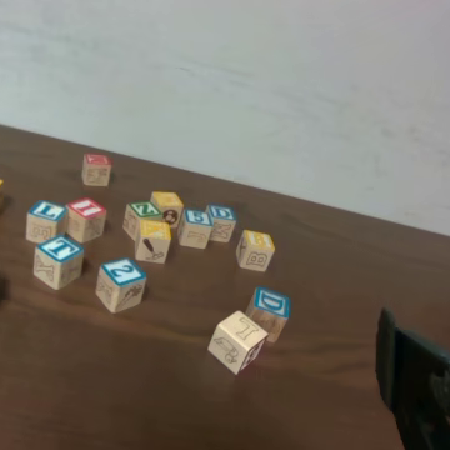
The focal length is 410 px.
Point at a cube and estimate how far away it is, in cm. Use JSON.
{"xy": [121, 276], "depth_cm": 33.3}
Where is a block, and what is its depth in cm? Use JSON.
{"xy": [239, 338], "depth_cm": 30.6}
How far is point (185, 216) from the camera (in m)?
0.438
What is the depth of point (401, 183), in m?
0.618
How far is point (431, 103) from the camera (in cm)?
55.9
